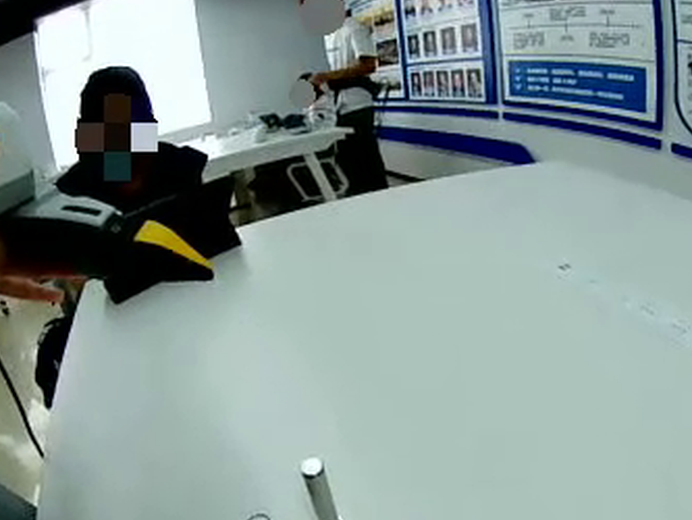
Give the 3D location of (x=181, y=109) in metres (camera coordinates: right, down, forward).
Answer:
(-1.724, -1.653, 4.253)

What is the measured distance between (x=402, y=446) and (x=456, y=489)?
52mm

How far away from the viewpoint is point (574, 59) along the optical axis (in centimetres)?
208.5

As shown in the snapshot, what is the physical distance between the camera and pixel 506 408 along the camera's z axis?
0.948ft

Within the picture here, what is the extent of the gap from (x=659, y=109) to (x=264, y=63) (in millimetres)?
3873

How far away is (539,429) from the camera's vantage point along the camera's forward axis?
265mm

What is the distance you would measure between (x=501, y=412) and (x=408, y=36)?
3.831 metres

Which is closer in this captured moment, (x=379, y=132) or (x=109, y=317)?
(x=109, y=317)

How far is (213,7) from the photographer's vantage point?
402.1 cm

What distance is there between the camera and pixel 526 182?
2.939 feet

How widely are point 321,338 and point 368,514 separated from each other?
20.6 cm

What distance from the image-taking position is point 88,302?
2.021 ft

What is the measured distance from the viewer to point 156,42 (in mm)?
3914

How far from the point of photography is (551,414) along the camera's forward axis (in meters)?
0.275

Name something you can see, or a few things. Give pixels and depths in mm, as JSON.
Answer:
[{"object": "bare pin", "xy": [321, 496], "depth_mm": 199}]

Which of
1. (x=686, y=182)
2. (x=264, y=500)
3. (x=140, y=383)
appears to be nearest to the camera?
(x=264, y=500)

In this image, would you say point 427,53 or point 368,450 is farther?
point 427,53

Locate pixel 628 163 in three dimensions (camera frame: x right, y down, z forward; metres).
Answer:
(1.484, -0.598, 1.982)
